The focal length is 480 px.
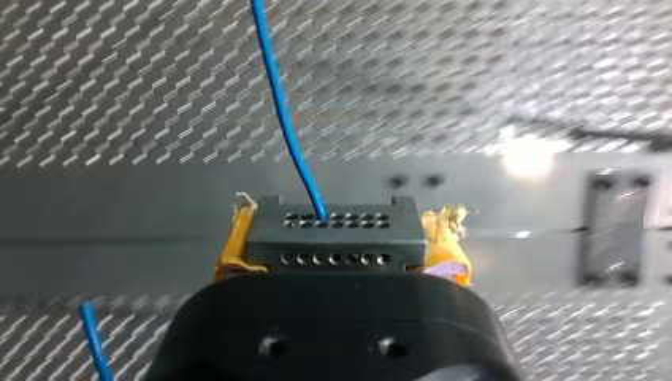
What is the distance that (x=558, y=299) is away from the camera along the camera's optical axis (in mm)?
436

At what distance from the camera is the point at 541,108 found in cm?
40.9

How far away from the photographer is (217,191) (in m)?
0.433

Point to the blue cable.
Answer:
(284, 111)

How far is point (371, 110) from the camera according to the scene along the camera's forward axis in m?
0.414

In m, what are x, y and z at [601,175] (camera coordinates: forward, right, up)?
(0.415, 0.228, 0.025)

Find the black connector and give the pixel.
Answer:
[333,232]

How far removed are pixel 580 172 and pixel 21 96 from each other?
49.7 cm

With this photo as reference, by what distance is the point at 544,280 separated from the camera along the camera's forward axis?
43.4cm

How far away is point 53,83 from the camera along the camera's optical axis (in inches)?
16.60

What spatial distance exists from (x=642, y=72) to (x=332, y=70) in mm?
260

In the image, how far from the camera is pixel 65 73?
0.419 meters

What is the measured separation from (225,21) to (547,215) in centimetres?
32.6

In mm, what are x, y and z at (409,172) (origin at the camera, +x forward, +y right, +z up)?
(422, 64, 28)

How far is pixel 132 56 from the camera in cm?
41.5

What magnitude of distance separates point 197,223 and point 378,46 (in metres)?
0.224
